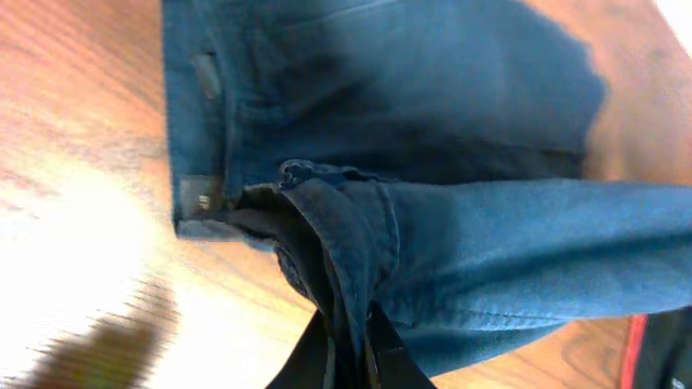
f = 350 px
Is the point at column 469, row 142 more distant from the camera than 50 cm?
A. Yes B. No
B

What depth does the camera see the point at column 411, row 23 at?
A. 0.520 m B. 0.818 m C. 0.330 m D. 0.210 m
C

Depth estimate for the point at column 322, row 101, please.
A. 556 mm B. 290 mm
B

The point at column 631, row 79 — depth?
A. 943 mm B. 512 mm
B

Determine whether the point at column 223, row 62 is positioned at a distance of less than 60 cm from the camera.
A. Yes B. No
A

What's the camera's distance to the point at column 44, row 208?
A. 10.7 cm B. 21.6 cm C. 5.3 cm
B

